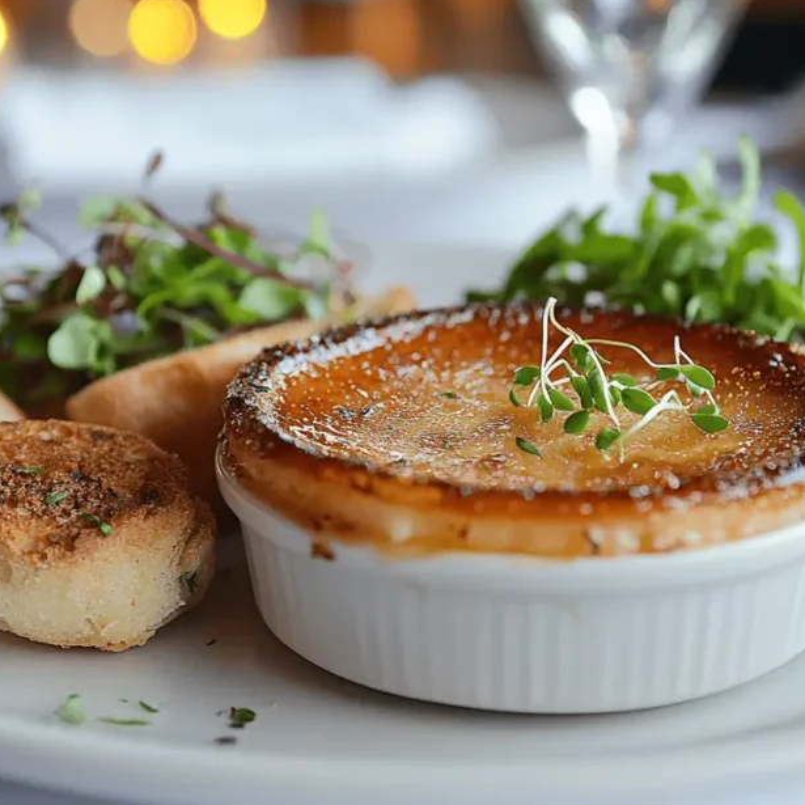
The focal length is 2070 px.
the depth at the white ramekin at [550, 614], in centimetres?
Roughly 34.1 centimetres.
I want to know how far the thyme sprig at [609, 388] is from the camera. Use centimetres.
Close to 37.6 centimetres.
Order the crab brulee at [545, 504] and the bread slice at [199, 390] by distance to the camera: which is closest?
It looks like the crab brulee is nearer.
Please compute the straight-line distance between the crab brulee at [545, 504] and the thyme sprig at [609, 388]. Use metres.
I get 0.045 metres.
